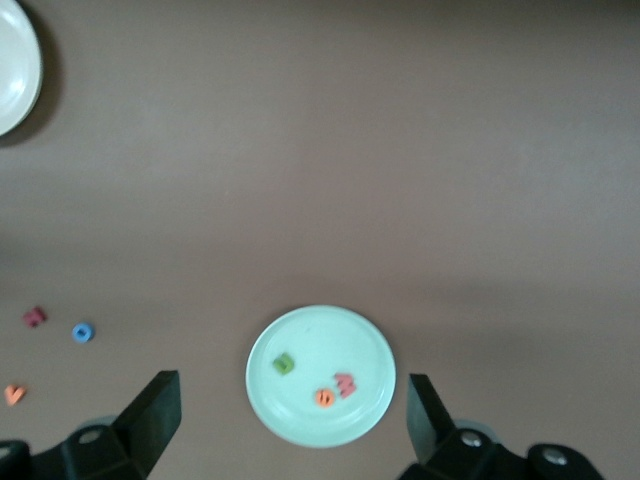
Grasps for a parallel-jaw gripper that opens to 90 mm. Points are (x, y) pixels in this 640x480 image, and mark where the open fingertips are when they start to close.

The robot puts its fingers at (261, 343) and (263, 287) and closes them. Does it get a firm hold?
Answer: No

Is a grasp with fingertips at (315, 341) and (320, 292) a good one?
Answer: Yes

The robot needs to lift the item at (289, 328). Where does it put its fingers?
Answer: [[302, 297], [304, 342]]

